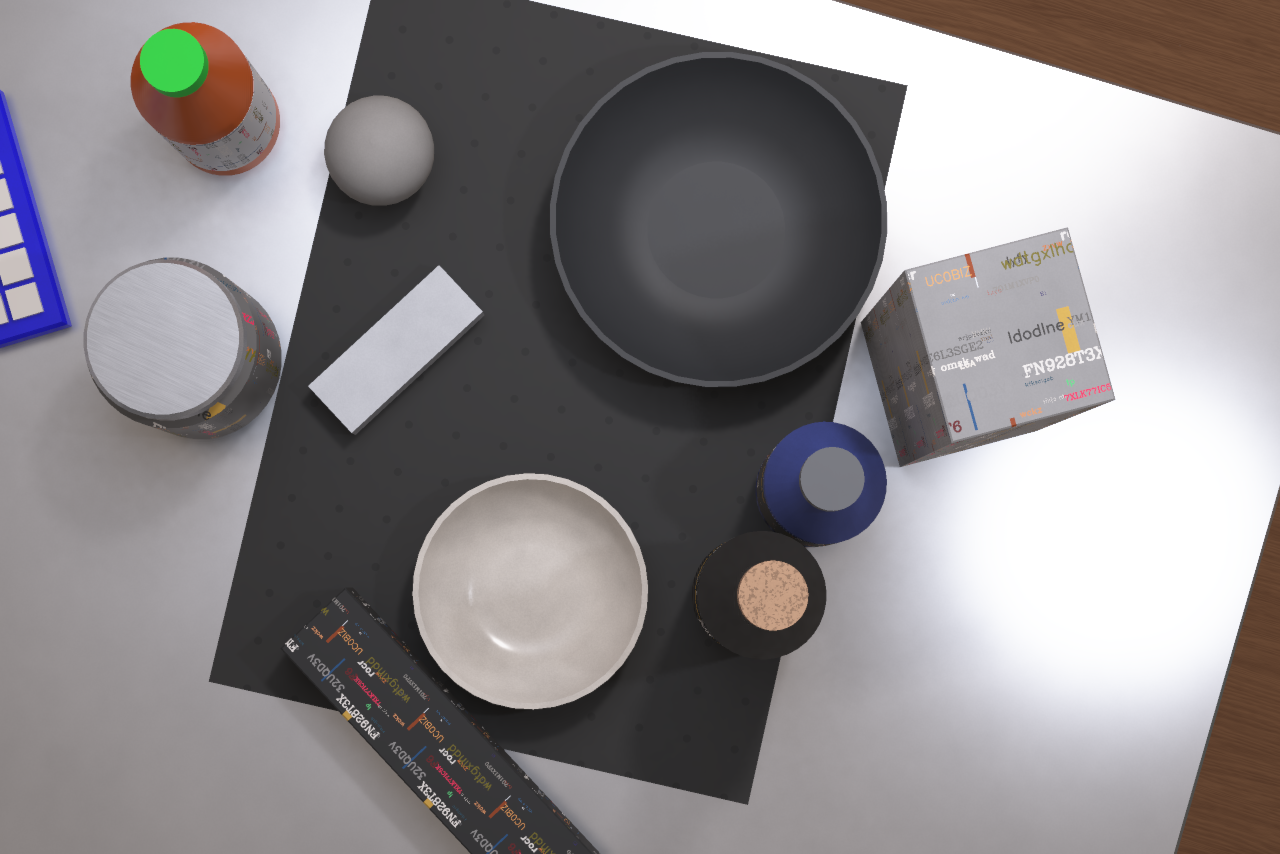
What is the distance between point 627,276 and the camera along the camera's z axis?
1.294 m

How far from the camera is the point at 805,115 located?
1.283 m

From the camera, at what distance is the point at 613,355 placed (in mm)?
1300

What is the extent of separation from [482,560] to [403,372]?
0.349ft

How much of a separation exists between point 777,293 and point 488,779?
294 mm

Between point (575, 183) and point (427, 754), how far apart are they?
30.2 cm

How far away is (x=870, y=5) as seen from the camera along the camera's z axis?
2.131 metres

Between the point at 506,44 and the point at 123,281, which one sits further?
the point at 506,44

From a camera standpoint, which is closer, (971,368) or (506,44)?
(971,368)

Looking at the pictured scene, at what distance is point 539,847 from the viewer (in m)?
1.247

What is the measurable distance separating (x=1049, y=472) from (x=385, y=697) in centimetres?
36.5

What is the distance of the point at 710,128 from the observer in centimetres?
130.0

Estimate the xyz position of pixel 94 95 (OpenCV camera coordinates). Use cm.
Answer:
(-28.9, -17.6, 130.9)

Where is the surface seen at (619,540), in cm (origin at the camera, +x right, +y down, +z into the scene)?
(-1.1, 5.8, 127.1)

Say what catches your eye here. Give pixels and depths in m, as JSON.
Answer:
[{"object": "block", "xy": [396, 350], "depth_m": 1.283}, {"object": "bowl", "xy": [530, 591], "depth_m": 1.288}]

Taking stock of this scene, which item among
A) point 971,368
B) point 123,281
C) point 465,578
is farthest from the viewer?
point 465,578

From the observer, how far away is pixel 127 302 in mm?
1189

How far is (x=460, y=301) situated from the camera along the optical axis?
1285 millimetres
